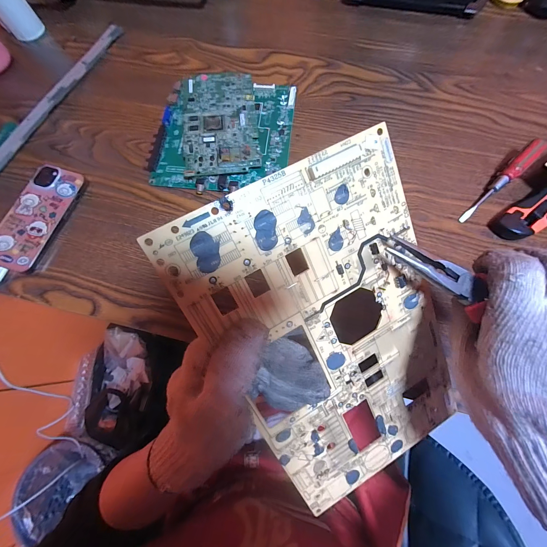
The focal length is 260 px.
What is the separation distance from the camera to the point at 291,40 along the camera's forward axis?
0.424 metres

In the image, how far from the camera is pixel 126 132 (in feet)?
1.234

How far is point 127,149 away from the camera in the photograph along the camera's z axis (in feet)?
1.186

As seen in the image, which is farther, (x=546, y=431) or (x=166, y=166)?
(x=166, y=166)

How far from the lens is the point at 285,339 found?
0.188m

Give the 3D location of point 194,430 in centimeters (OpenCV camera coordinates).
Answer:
(-4.7, 9.3, 15.2)

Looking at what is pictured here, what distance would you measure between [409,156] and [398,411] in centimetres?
31.9

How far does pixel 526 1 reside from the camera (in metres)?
0.415

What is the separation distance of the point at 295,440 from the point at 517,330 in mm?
165

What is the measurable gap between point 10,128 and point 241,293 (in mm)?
465

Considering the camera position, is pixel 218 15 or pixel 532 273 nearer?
pixel 532 273

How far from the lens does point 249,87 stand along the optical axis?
1.242 ft

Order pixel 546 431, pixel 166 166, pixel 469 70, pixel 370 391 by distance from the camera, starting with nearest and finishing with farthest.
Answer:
pixel 546 431 → pixel 370 391 → pixel 166 166 → pixel 469 70

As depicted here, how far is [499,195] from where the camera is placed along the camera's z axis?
333 mm

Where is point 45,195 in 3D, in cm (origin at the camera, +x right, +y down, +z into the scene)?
(-29.8, -10.2, 33.5)

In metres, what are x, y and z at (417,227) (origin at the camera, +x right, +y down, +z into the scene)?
(0.181, -0.058, 0.324)

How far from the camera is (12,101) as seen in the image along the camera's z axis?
41.7 centimetres

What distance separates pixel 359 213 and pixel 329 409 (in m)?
0.153

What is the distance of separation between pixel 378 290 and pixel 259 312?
3.66 inches

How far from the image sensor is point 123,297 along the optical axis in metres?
0.309

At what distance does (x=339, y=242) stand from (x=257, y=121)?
0.282 metres

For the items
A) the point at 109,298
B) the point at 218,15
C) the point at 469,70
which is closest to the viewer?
the point at 109,298

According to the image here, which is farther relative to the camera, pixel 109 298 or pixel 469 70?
pixel 469 70
